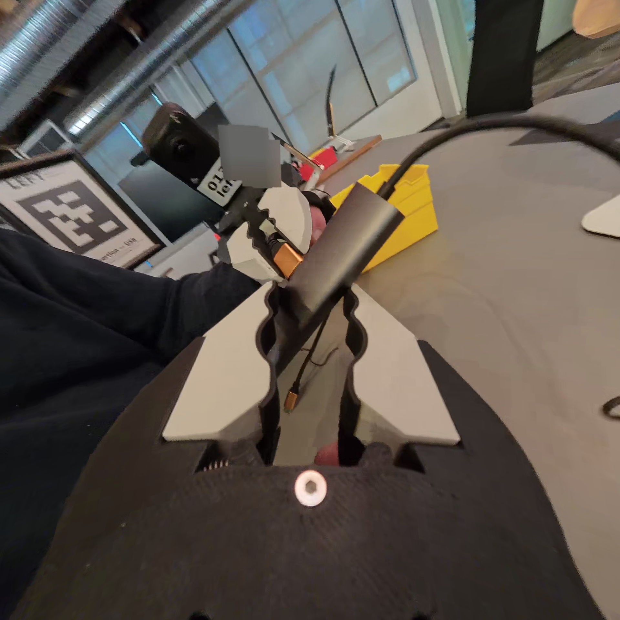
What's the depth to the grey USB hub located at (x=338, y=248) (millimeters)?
about 121mm
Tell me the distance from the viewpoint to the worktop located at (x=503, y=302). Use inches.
about 10.1in
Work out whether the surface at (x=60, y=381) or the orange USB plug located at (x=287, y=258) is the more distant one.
the surface at (x=60, y=381)
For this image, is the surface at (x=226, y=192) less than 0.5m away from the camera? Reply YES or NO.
YES
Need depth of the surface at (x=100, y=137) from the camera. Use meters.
about 3.979m
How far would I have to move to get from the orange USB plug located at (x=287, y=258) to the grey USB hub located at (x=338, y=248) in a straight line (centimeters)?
about 3.6cm
